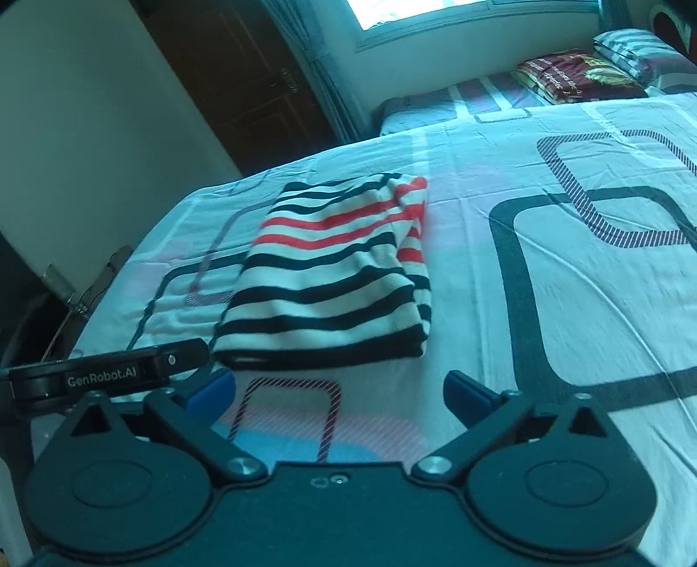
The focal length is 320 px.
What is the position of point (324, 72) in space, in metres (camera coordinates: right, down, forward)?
(-0.096, -1.256, 1.492)

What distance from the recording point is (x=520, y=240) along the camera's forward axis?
276mm

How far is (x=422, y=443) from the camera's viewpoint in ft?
0.675

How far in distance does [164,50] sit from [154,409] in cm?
252.1

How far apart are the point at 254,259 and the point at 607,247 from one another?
1.241 feet

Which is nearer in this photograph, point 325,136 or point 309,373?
point 309,373

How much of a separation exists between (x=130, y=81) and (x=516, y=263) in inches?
90.59

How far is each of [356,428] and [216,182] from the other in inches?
88.53

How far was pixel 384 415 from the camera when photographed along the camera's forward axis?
23.2cm

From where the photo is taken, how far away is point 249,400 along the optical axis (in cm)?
28.9

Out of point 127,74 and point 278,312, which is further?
point 127,74

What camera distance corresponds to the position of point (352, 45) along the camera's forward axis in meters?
1.434

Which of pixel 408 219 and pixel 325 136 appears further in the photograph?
pixel 325 136

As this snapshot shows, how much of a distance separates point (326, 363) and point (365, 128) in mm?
1765

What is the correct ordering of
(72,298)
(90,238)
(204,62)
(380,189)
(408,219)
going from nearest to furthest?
(408,219) → (380,189) → (72,298) → (90,238) → (204,62)

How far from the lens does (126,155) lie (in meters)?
1.442

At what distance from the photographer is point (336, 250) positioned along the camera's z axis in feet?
1.139

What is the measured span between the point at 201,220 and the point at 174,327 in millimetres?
296

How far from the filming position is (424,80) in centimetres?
151.0

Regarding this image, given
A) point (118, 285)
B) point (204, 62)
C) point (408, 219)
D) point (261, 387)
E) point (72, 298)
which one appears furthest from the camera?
point (204, 62)

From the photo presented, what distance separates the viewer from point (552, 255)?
24.7 centimetres

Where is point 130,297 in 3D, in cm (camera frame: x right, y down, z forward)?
(-43.7, 0.0, 56.9)

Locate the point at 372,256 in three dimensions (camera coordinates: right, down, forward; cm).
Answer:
(3.0, -4.0, 31.4)
